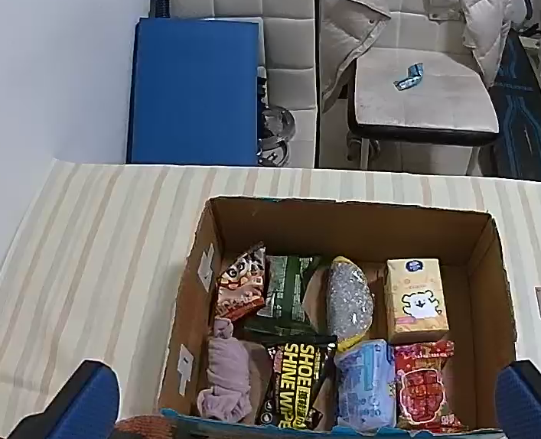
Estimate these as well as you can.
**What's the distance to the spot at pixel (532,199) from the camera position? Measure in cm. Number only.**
63.8

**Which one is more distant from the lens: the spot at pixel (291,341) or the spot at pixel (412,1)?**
spot at pixel (412,1)

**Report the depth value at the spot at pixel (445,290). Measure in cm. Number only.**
54.8

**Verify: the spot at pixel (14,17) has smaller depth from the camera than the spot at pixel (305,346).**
nope

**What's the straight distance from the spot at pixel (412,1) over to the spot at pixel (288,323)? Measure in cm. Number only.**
118.8

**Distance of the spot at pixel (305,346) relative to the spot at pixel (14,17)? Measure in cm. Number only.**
61.6

